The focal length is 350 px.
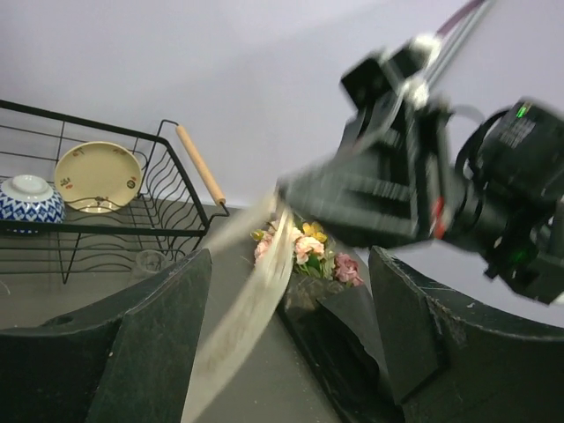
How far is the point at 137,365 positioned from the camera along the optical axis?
8.0cm

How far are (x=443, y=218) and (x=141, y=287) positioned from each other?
167 millimetres

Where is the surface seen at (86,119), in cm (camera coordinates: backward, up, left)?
(-65.6, 17.8, 38.4)

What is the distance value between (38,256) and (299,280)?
1.544 feet

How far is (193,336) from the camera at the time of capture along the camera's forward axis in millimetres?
124

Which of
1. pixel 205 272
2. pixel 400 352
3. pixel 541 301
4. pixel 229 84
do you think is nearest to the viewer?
pixel 400 352

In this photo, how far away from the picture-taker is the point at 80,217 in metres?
0.648

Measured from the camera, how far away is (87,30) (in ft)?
1.919

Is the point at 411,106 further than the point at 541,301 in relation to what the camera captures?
No

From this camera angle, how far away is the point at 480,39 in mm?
938

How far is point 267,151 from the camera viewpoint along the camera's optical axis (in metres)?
0.932

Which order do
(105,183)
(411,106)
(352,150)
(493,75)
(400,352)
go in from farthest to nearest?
(493,75) > (105,183) > (411,106) > (352,150) > (400,352)

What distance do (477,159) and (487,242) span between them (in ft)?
0.217

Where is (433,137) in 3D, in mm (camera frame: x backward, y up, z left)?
(-222, 49, -95)

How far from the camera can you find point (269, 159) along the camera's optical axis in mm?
951

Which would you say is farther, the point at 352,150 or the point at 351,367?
the point at 351,367

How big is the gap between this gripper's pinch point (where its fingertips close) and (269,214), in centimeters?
3.4

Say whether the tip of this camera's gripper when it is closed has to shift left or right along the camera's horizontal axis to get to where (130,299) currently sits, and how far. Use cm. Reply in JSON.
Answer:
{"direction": "left", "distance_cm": 4.2}

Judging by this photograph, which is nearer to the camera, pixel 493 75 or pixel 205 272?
pixel 205 272

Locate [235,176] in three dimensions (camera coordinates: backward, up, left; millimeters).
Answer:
(-933, 96, 137)

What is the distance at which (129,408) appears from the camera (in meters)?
0.078

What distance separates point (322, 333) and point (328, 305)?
0.184 ft

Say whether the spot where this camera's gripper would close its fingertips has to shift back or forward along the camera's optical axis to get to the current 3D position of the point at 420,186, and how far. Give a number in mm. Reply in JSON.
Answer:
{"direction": "forward", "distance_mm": 55}

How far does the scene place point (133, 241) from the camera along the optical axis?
0.671 metres

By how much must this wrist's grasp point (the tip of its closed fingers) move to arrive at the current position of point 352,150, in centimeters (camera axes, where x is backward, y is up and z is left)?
(-5.7, 5.6, -3.9)

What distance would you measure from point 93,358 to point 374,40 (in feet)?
3.176

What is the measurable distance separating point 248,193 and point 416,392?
92.0cm
